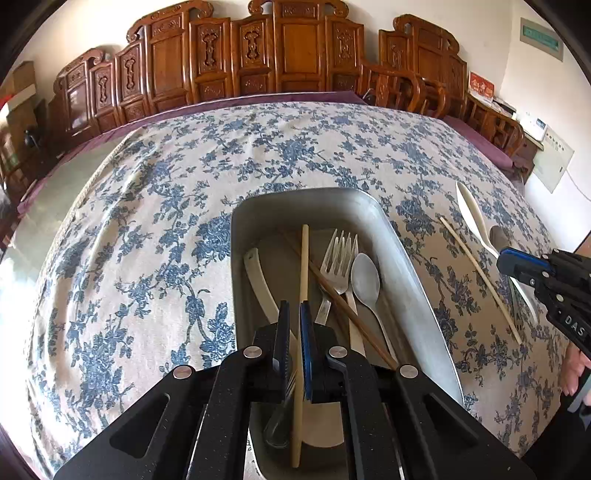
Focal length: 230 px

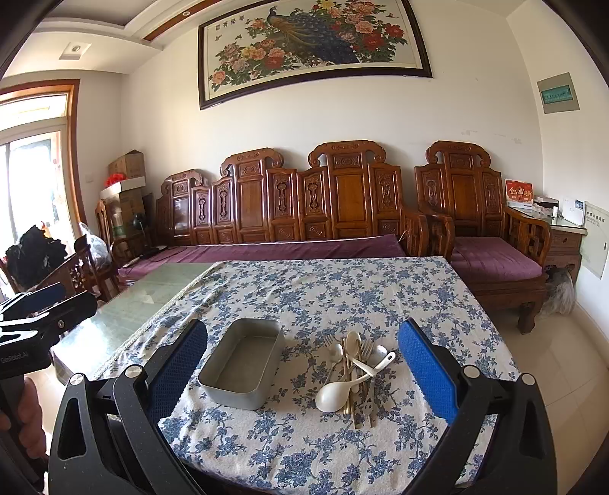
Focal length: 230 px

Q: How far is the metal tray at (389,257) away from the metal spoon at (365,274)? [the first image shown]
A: roughly 2.5 cm
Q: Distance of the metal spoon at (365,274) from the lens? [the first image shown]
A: 18.1 cm.
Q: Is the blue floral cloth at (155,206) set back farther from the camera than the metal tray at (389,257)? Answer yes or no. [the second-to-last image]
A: Yes.
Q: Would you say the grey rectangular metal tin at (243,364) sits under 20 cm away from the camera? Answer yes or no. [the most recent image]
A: No.
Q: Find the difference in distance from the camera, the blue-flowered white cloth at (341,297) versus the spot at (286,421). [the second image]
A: That's about 34.7 cm.
